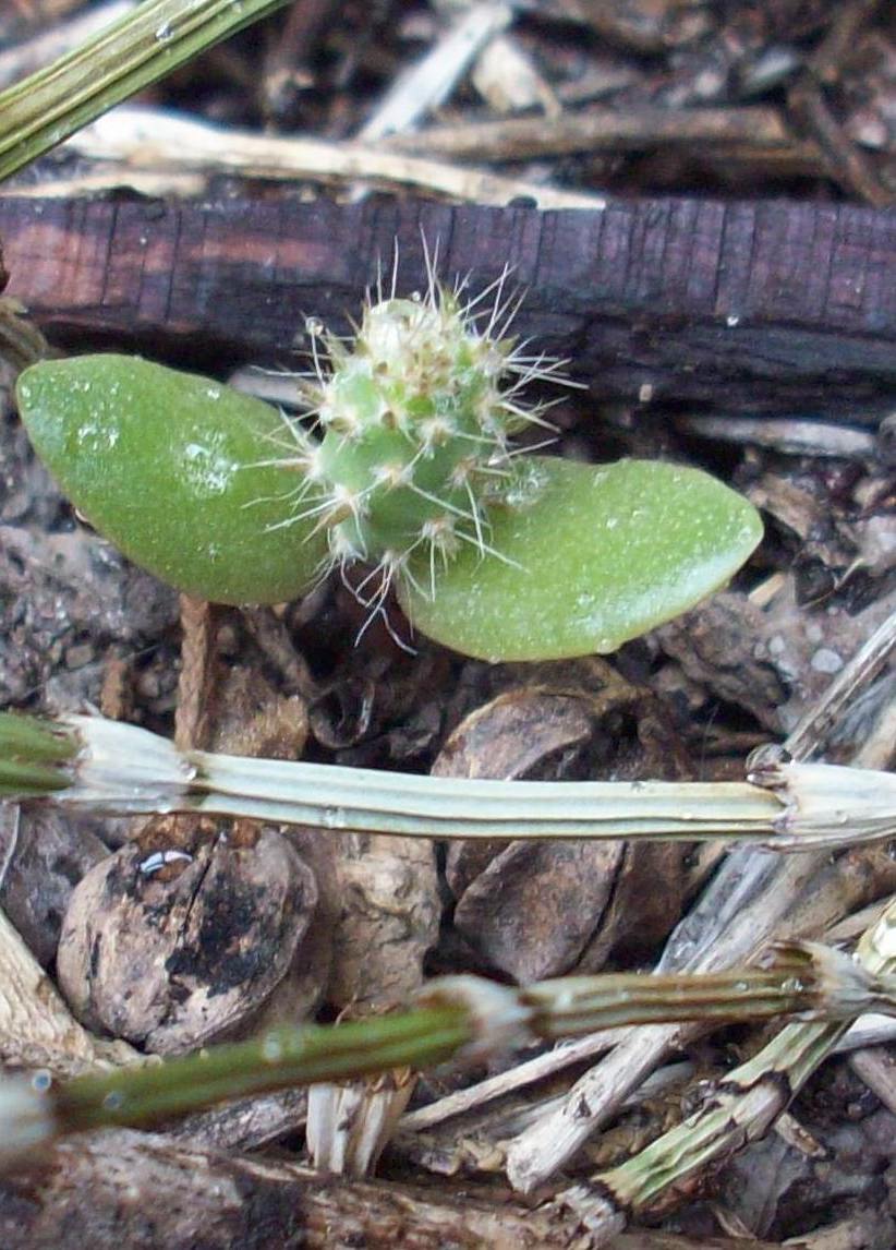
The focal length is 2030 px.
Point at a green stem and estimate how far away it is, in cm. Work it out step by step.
Location: (264, 1068)
Opposite edges: (53, 1109), (470, 1023)
Size in the image = sqrt((470 - 53)^2 + (1109 - 1023)^2) = 426 px
Physical size ≈ 1.4 cm
Depth = focal length * physical size / size in the image = 2030 * 1.4 / 426 = 6.7 cm
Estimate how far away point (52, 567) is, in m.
0.099
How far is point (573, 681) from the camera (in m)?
0.093
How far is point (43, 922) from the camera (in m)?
0.090
